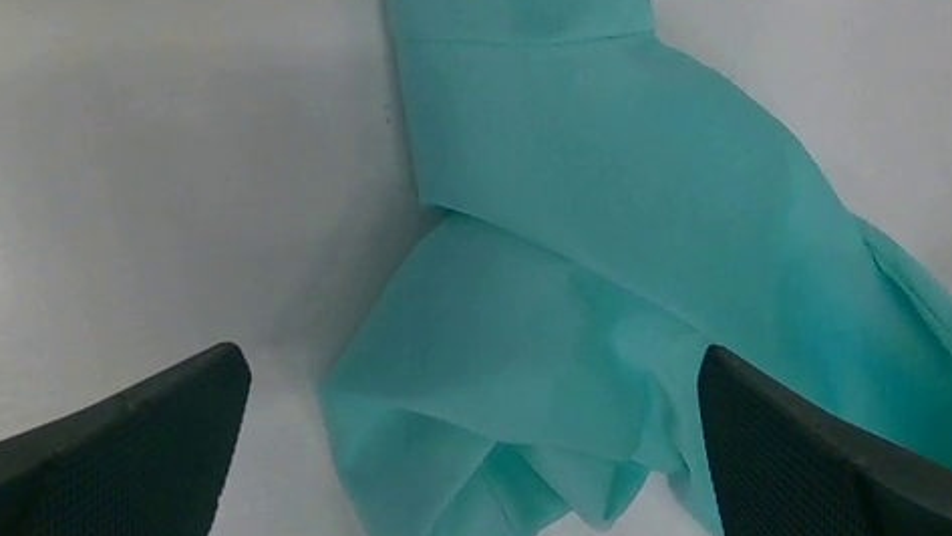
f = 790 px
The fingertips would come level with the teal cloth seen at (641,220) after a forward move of 10.9 centimetres.
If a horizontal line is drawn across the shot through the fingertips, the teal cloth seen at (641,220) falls above it.
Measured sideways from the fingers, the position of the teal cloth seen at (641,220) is 5.5 centimetres to the right.
